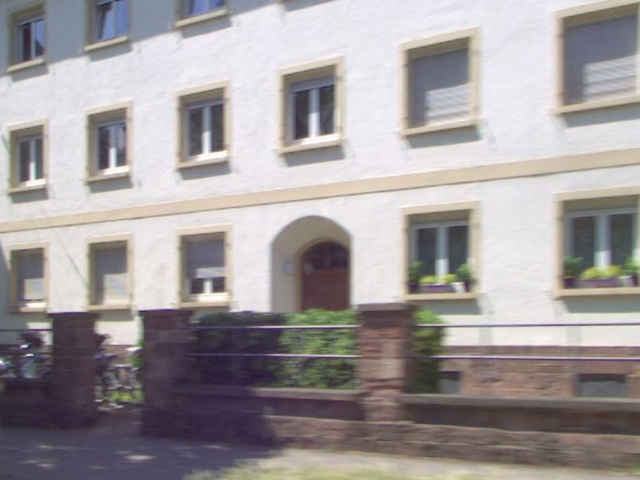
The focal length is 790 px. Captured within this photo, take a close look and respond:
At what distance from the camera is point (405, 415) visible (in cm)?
849

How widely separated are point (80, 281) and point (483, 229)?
9.70 metres

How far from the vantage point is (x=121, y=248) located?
1848 cm

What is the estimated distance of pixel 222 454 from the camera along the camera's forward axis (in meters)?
8.46

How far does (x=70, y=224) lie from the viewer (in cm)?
1908

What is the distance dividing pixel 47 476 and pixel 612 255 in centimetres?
1027

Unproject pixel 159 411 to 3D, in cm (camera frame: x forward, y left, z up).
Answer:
(992, 208, -212)

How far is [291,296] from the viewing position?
656 inches

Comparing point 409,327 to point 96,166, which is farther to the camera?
point 96,166

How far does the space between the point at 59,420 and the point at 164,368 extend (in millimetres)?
1975

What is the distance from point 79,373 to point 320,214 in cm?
662

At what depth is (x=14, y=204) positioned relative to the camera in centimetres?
2002

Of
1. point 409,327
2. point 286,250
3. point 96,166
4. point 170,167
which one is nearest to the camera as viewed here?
point 409,327

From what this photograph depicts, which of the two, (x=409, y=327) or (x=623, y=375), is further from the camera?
(x=623, y=375)

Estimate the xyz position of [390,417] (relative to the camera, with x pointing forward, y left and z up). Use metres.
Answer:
(8.57, -0.76, -1.86)

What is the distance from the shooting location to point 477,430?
8.11 m

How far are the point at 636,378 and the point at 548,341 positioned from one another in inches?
57.5

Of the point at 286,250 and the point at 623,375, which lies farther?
the point at 286,250

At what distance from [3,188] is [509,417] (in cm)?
1618

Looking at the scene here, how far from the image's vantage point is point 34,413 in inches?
430

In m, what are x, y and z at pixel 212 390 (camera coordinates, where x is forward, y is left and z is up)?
(9.55, 1.32, -1.77)

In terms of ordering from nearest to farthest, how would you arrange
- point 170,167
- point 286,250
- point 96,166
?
point 286,250
point 170,167
point 96,166

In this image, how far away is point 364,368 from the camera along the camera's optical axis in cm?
879
